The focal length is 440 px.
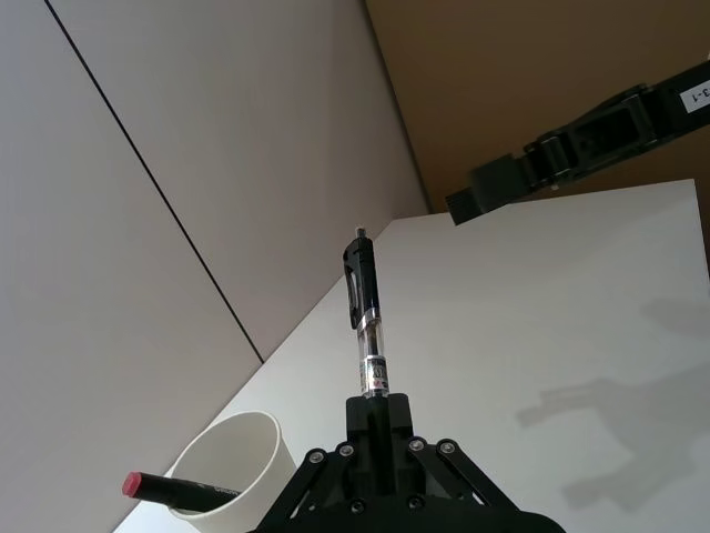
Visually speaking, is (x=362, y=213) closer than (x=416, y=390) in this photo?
No

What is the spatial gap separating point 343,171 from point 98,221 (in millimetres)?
420

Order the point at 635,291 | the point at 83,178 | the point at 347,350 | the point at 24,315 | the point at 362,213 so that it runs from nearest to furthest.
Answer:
the point at 24,315, the point at 83,178, the point at 635,291, the point at 347,350, the point at 362,213

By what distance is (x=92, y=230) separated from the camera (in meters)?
0.439

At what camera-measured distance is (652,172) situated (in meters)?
0.702

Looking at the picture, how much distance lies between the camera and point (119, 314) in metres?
0.456

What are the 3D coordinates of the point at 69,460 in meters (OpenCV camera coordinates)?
(-0.274, 0.191, 0.412)

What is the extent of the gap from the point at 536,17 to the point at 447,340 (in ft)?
1.722

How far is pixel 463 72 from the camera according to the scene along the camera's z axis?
77.5 centimetres

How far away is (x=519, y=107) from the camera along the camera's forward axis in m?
0.759

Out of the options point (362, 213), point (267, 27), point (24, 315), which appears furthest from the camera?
point (362, 213)

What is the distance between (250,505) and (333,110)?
2.067 ft

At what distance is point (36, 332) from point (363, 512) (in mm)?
405

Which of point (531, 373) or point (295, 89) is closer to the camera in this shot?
point (531, 373)

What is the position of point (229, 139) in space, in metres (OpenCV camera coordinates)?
(-0.169, -0.159, 0.577)

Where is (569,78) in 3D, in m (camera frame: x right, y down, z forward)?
(0.341, -0.290, 0.694)

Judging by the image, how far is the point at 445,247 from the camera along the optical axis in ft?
2.349

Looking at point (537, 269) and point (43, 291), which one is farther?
point (537, 269)

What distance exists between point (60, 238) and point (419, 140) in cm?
67.5

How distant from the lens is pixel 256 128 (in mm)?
616

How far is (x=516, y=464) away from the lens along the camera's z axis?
0.345 meters

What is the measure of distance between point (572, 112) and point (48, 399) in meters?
0.810

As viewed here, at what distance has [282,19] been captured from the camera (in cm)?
65.8
